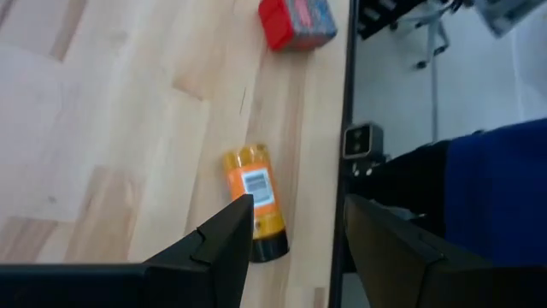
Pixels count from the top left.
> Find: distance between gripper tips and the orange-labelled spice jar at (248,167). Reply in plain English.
154 millimetres away.
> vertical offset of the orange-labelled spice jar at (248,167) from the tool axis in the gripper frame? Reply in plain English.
The gripper should go 42 millimetres down.
